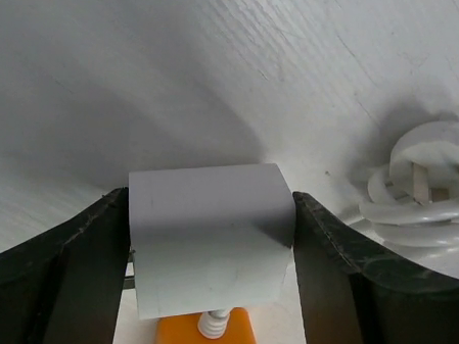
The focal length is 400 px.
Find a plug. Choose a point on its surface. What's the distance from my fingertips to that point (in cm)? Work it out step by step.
Where the fingertips would meet: at (213, 201), depth ≈ 14.9 cm
Plug: at (438, 156), depth ≈ 15.4 cm
Forward = object depth − fingertip depth = 15.4 − 14.9 = 0.5 cm
Right of the fingertips ≈ 8.6 cm
Down from the fingertips ≈ -1.6 cm
Distance = √(forward² + right² + down²) = √(0.5² + 8.6² + (-1.6)²) = 8.8 cm
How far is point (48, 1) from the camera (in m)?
0.115
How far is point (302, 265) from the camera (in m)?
0.129
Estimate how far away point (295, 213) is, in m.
0.137
